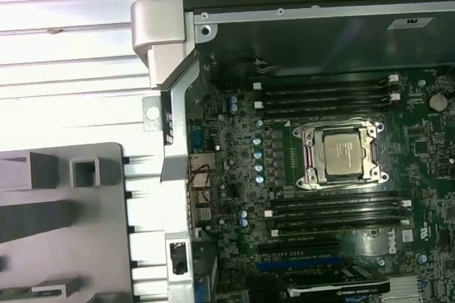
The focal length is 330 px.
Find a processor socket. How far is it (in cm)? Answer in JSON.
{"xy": [339, 149], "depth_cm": 35.4}
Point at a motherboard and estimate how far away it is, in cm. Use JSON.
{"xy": [328, 185], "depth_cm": 35.7}
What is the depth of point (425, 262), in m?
0.353
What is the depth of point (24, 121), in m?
0.374
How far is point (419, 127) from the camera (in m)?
0.363
